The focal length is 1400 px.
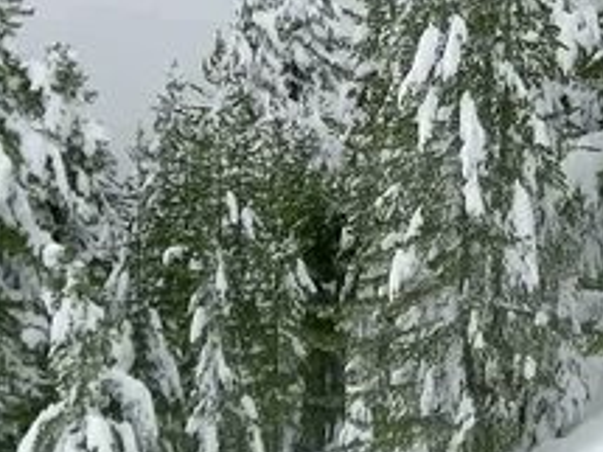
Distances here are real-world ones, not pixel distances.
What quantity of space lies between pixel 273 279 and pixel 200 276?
5.63 ft

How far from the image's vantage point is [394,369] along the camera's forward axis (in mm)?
23629

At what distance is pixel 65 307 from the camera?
869 inches

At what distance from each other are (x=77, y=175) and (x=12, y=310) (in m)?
4.19

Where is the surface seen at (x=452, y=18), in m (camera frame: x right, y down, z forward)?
(2.38, -3.28, 21.96)

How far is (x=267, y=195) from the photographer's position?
33607 millimetres

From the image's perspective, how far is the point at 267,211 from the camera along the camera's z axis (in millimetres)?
33750

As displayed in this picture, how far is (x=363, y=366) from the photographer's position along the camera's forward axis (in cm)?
2410

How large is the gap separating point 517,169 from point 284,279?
12.8m

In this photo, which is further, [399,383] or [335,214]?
[335,214]

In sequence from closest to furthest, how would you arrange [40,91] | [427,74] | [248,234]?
[427,74] < [40,91] < [248,234]

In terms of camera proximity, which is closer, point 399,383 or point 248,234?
point 399,383

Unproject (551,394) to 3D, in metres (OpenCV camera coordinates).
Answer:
(4.17, 2.83, 23.32)

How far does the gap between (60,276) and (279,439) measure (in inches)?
695

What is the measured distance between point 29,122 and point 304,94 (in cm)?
1862

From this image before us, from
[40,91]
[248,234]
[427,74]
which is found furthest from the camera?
[248,234]

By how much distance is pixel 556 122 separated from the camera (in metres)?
24.6

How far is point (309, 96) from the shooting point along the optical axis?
144 feet

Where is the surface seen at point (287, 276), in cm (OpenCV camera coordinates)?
(-32, 122, 3442)

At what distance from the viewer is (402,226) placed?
2318 cm

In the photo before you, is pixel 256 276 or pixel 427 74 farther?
pixel 256 276

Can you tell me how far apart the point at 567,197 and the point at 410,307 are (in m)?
3.35

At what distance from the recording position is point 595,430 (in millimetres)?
23160
